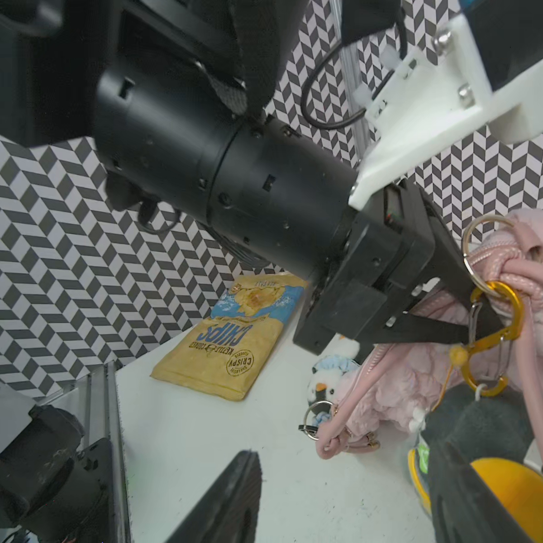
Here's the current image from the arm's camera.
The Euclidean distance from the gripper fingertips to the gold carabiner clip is 4 inches.
